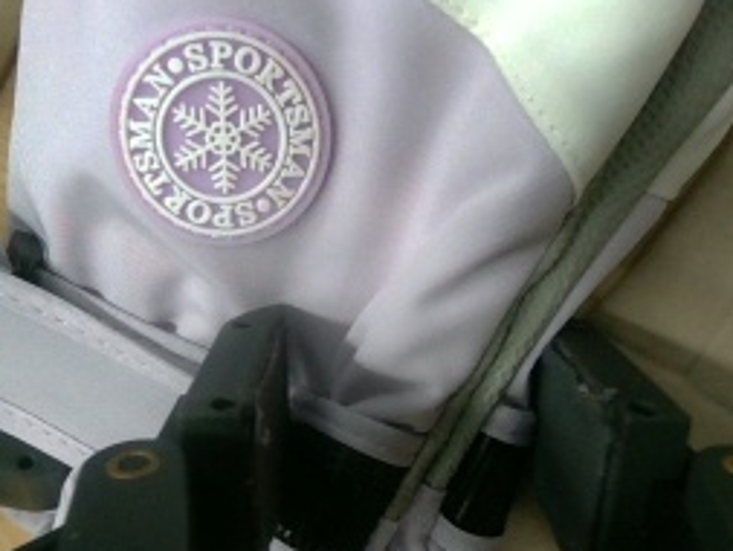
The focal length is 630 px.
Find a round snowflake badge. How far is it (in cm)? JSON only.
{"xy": [224, 117], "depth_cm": 8.8}
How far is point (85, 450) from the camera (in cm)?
11.5
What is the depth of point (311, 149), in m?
0.087
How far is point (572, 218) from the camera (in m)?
0.083
